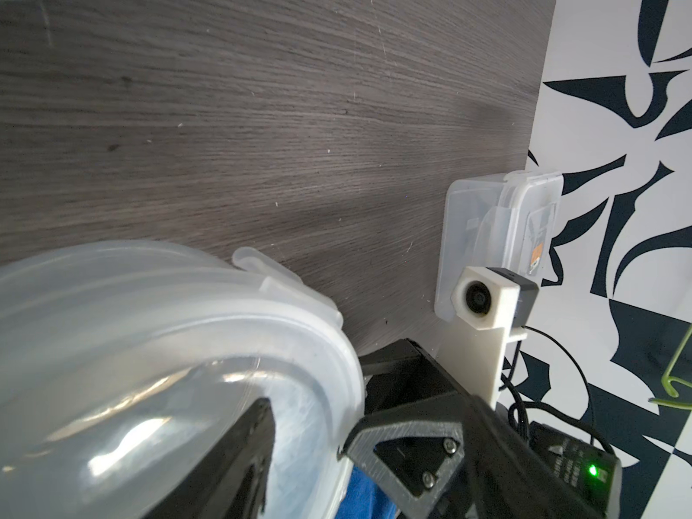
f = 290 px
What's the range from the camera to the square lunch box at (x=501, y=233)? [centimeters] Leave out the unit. 26
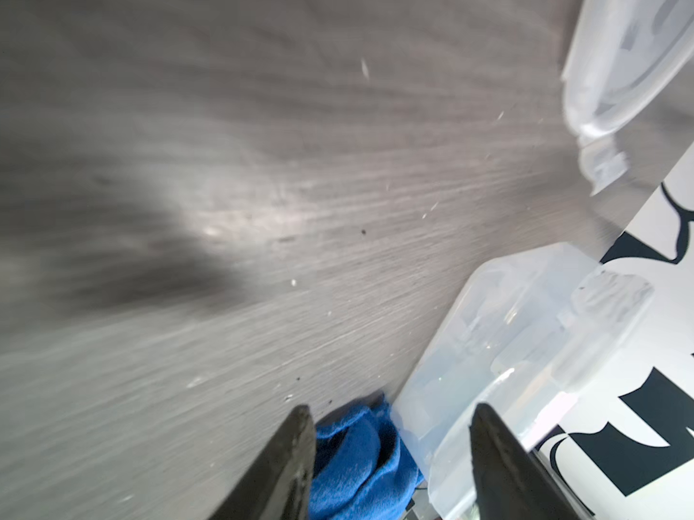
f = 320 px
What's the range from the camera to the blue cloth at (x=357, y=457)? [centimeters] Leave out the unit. 20
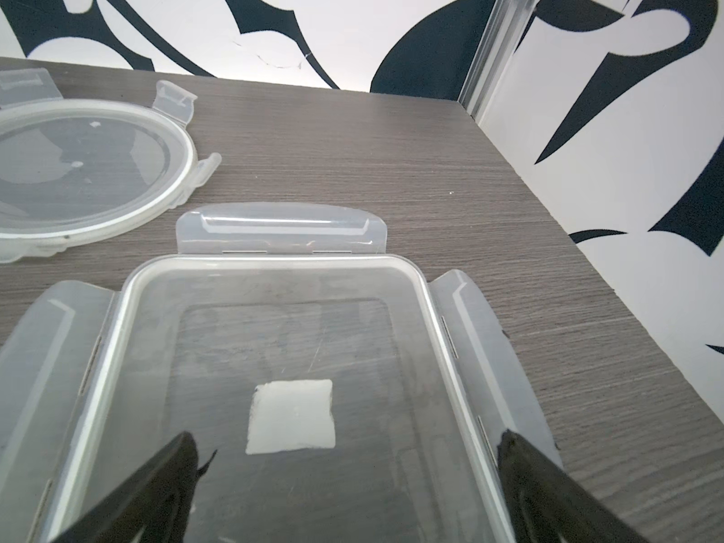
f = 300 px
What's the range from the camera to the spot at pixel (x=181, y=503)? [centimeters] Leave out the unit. 8
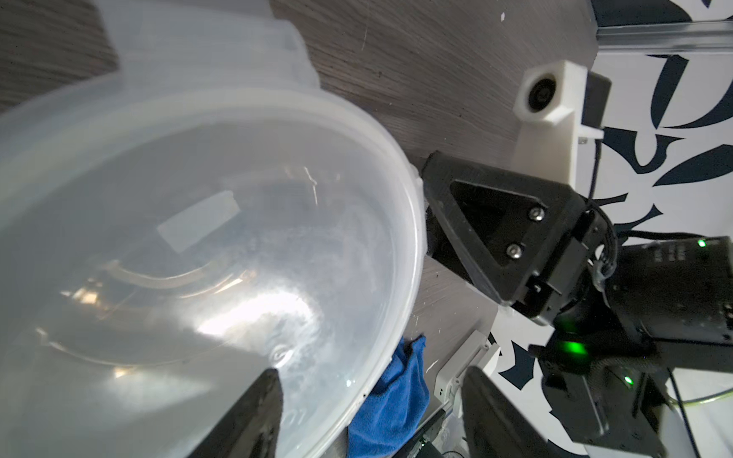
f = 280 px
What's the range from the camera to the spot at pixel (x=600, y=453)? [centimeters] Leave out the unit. 21
